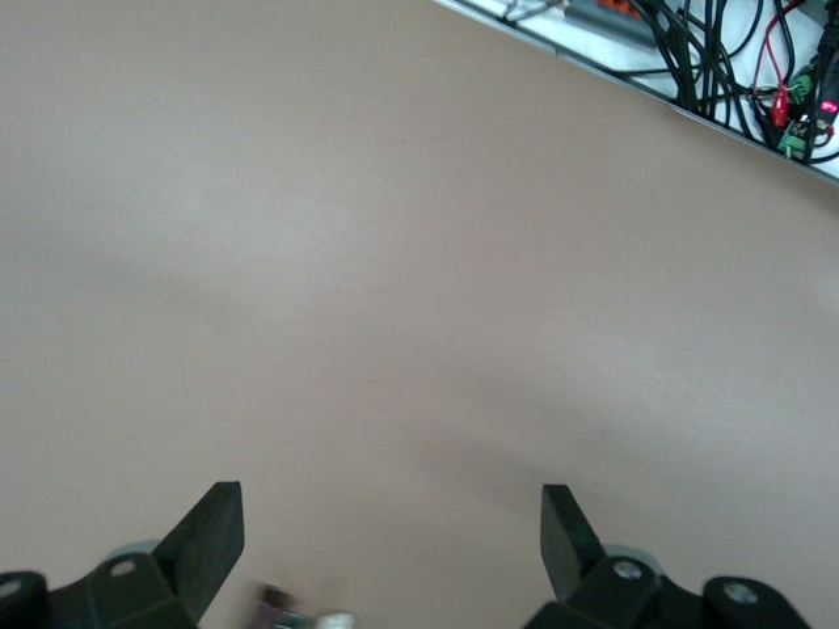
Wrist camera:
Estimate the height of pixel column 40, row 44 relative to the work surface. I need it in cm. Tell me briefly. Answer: Pixel column 40, row 44 is 0.0 cm above the work surface.
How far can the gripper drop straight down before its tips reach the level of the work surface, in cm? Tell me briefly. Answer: The fingertips are 31.8 cm off the work surface.
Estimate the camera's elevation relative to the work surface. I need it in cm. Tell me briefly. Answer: The camera is 48.0 cm above the work surface.
